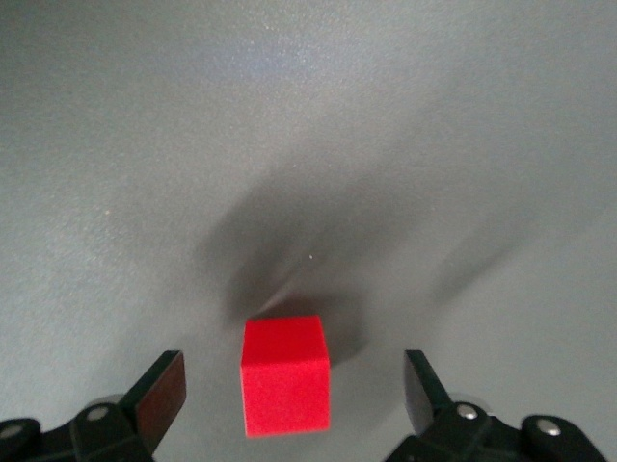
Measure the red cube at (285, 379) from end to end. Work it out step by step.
Actual size ≈ 4.8 cm
Edges: (281, 317), (289, 433)
Apparent size = sqrt((289 - 281)^2 + (433 - 317)^2) = 116 px
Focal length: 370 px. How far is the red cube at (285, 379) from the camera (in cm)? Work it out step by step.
Depth = focal length * actual size / apparent size = 370 * 4.8 / 116 = 15.3 cm
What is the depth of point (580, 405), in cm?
21.2
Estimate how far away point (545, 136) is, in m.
0.164
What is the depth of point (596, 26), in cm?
15.3
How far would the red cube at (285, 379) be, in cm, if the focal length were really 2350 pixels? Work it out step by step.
Depth = focal length * actual size / apparent size = 2350 * 4.8 / 116 = 97.2 cm
